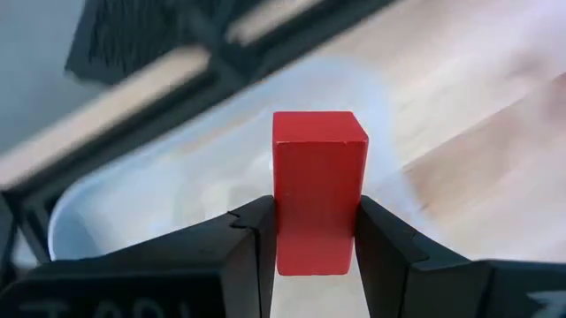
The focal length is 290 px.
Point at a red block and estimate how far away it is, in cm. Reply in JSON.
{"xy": [319, 137], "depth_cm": 8.7}
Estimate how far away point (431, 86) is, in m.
0.186
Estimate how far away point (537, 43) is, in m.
0.183
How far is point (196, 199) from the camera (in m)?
0.191
